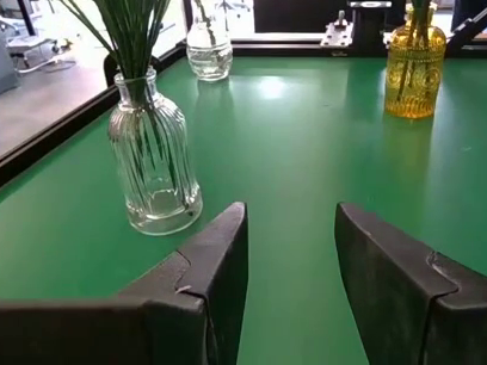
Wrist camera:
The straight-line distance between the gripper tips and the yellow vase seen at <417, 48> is 15.6 inches.
